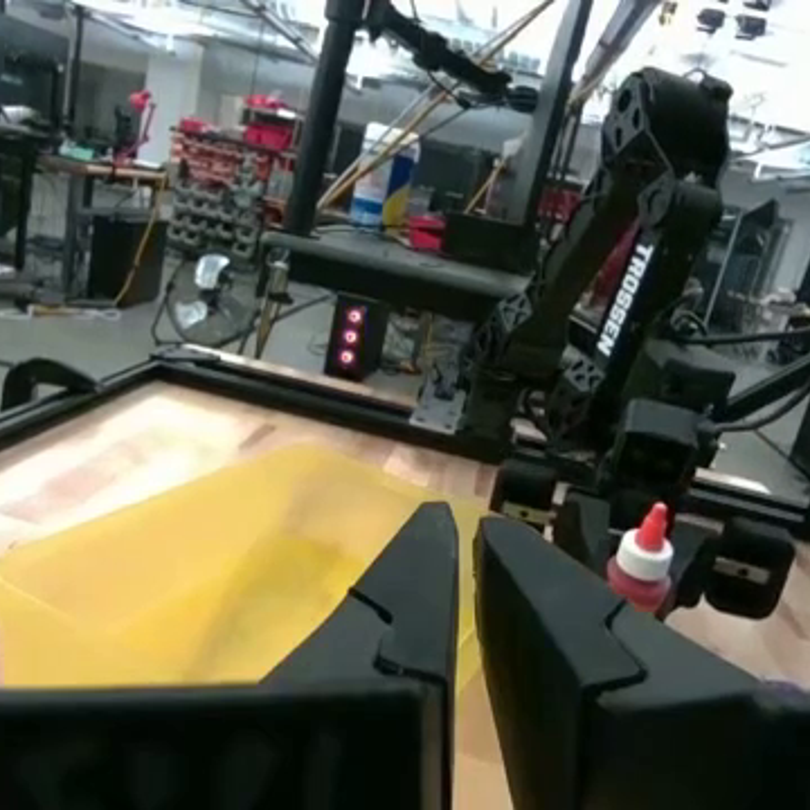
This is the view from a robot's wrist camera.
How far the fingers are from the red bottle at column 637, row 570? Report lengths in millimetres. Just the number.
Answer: 311
